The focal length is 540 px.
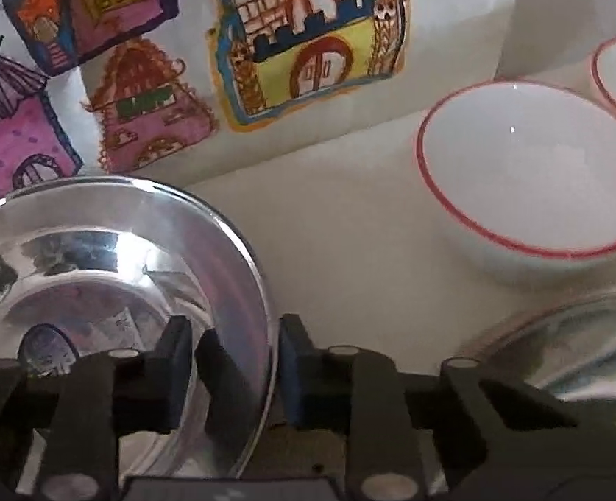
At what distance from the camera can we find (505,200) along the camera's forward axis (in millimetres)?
189

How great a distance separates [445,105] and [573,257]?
0.079 meters

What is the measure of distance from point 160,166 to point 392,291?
10.8 centimetres

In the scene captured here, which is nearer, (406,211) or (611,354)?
(611,354)

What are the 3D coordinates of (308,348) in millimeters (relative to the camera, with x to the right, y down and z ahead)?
(0, 20, 111)

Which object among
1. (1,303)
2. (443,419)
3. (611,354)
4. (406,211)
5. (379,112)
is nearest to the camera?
(443,419)

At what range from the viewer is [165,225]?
17.8cm

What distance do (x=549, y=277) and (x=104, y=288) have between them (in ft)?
0.488

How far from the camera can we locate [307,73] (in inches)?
8.40

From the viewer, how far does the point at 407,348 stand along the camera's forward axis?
6.86 inches

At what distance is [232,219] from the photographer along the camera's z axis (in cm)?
21.6

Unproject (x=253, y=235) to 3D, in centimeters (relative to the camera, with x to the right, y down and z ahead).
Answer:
(-2.1, -0.6, 21.0)

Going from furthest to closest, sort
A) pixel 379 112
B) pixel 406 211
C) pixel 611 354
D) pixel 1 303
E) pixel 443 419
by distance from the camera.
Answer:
pixel 379 112, pixel 406 211, pixel 1 303, pixel 611 354, pixel 443 419

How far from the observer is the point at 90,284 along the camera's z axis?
0.600 feet

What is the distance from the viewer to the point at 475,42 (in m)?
0.234

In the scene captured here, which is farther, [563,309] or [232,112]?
[232,112]

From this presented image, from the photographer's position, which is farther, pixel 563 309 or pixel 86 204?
pixel 86 204

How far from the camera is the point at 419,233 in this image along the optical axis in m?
0.205

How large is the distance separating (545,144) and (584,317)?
84 mm

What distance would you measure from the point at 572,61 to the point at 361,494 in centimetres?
28.8

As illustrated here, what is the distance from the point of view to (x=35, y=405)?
0.263 ft

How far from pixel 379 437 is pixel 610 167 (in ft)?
0.506

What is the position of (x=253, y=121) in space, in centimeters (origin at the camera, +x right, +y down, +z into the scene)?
(-2.2, -5.3, 22.0)
